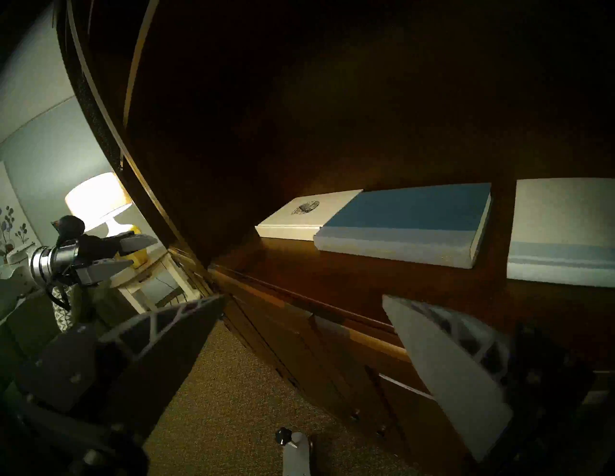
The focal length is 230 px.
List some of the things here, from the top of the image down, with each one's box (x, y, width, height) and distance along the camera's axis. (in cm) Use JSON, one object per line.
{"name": "dark wooden cabinet", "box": [56, 0, 559, 370], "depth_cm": 63.6}
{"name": "table lamp", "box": [65, 172, 82, 96], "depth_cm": 153.5}
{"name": "white and blue book", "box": [314, 183, 177, 85], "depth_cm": 26.8}
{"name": "cream book", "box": [255, 190, 107, 51], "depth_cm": 50.4}
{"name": "cream wooden side table", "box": [111, 247, 90, 66], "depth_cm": 164.8}
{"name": "dark wooden cabinet", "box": [209, 268, 259, 206], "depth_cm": 29.4}

